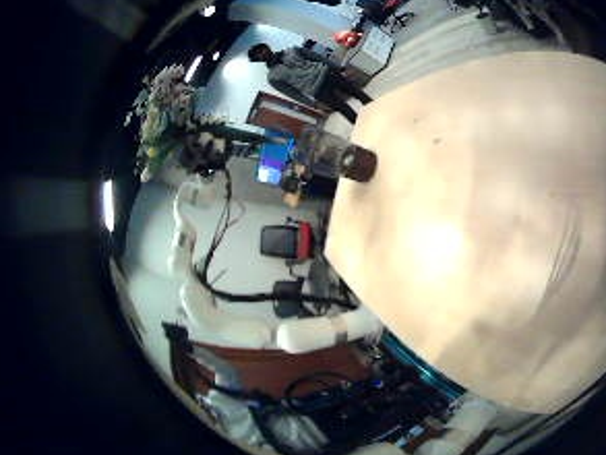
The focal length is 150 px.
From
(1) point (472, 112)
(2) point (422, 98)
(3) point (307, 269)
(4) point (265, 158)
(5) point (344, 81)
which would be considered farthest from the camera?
(3) point (307, 269)

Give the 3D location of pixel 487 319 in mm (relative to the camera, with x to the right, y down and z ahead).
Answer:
(258, 178, 110)

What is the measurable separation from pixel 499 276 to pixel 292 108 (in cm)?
444.3

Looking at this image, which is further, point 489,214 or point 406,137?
point 406,137

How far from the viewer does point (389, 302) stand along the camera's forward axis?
1.133ft

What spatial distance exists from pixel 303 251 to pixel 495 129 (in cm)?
202.5

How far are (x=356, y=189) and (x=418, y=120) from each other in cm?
32.2

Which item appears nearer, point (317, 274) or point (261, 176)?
point (317, 274)

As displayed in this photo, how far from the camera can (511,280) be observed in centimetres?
7.8

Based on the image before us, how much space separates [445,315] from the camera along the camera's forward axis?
191 millimetres

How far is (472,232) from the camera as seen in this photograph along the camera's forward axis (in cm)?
14.9

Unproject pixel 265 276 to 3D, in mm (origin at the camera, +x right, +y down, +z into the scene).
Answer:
(-517, 628, 2165)

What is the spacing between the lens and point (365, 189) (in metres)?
0.483

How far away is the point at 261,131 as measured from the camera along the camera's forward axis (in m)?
3.512

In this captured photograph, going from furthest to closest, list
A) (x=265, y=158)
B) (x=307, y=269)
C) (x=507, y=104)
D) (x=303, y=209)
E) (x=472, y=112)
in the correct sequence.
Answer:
(x=303, y=209), (x=307, y=269), (x=265, y=158), (x=472, y=112), (x=507, y=104)

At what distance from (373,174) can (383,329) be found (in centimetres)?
51.0

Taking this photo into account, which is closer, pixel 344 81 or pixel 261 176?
pixel 344 81

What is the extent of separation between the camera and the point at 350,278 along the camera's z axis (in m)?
0.545

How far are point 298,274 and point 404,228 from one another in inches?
80.08

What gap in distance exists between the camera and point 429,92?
0.213 meters

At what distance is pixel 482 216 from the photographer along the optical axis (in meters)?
0.129

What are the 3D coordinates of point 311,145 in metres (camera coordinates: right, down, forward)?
(0.008, -0.209, 0.385)

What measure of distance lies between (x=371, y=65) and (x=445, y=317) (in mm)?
2938
